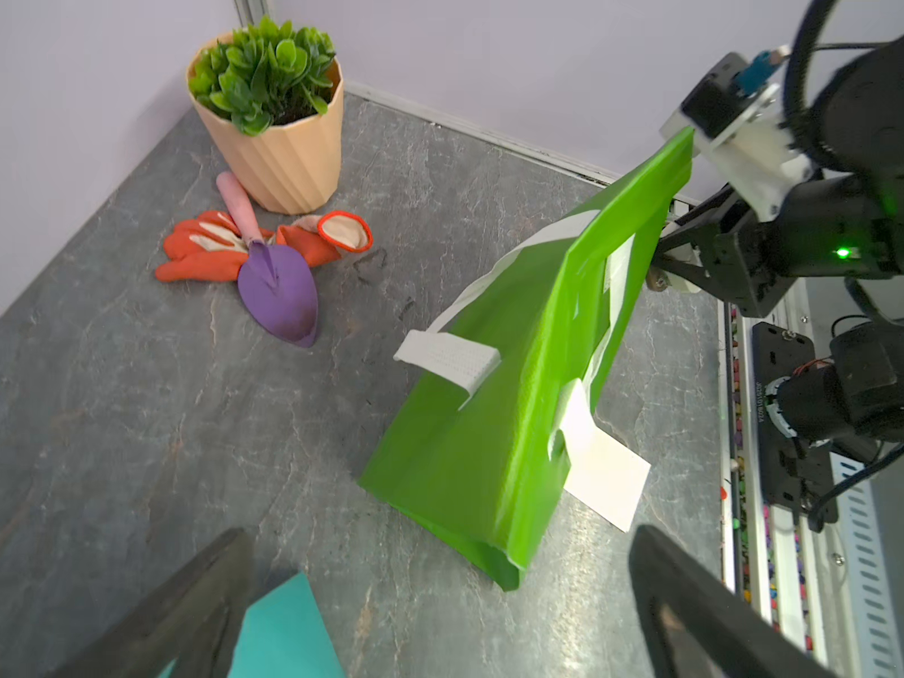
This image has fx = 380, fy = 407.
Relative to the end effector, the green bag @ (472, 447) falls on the right.
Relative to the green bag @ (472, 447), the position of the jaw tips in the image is lower.
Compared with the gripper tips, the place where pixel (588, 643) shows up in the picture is lower.
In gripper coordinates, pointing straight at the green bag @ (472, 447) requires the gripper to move down.
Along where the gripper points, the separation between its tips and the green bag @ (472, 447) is 6.1cm.
